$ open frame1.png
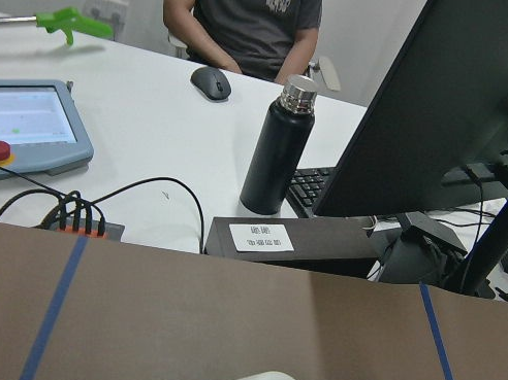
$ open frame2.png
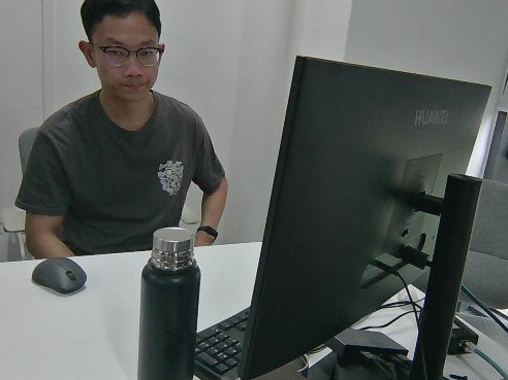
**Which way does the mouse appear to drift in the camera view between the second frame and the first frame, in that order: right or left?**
right

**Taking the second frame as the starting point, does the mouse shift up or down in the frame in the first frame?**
up

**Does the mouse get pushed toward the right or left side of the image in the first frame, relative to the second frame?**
right

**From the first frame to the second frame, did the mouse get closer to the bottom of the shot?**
yes

